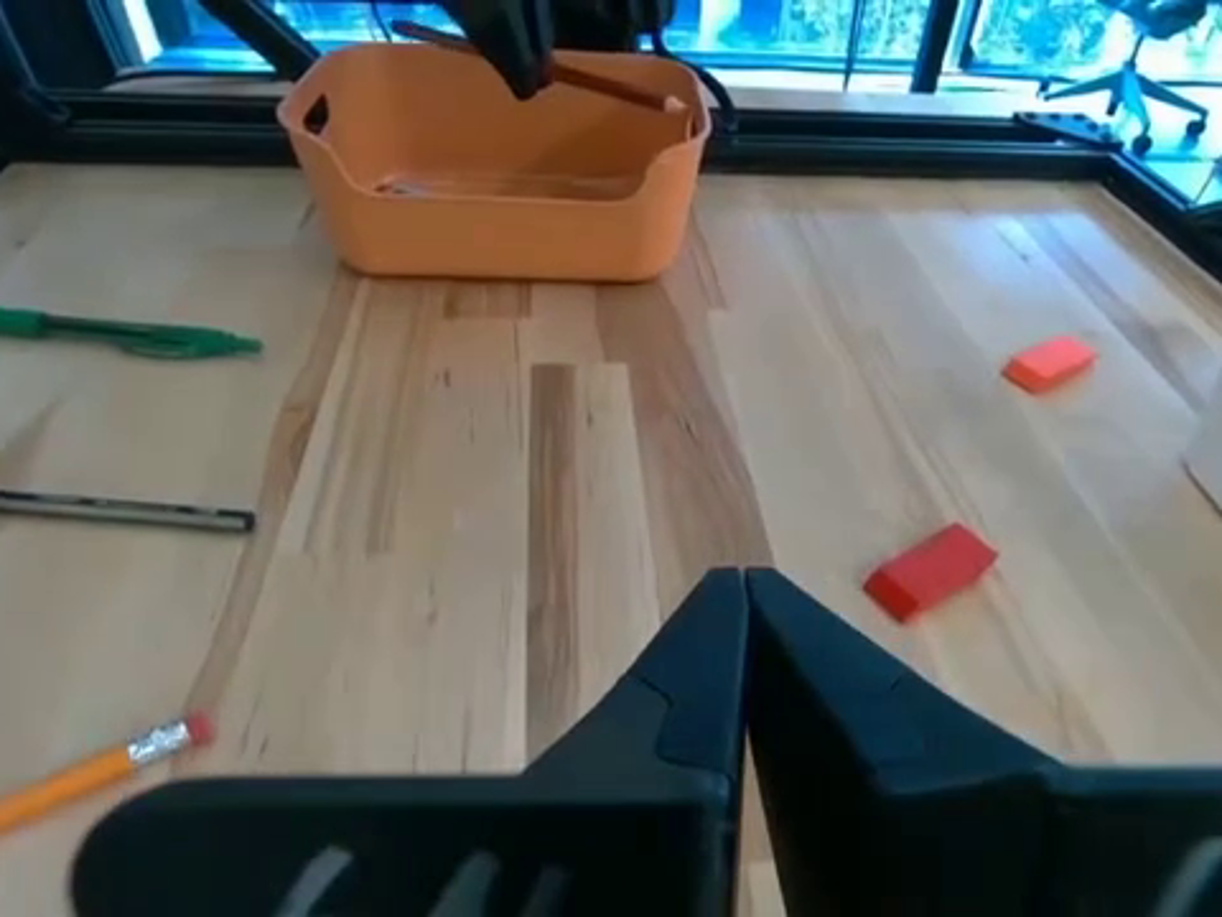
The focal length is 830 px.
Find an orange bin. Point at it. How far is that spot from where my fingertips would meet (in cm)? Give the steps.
Where the fingertips would meet: pixel (751, 599), depth ≈ 10.9 cm
Orange bin: pixel (411, 113), depth ≈ 48.1 cm
Ahead = object depth − fingertip depth = 48.1 − 10.9 = 37.2 cm
Right of the fingertips ≈ -16.2 cm
Down from the fingertips ≈ -22.0 cm
Distance = √(ahead² + right² + down²) = √(37.2² + (-16.2)² + (-22.0)²) = 46.2 cm
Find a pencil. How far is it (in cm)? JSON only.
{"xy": [110, 765], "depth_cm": 22.2}
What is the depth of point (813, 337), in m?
0.416
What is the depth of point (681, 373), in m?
0.385
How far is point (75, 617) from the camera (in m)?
0.260
